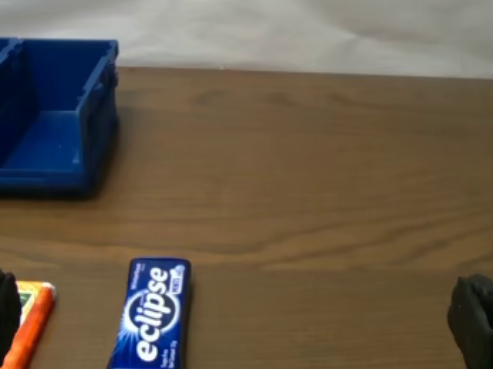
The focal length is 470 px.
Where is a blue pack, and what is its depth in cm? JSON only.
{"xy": [148, 352], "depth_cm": 23.7}
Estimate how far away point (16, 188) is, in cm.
35.6
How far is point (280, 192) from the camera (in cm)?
40.0
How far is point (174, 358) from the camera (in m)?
0.236
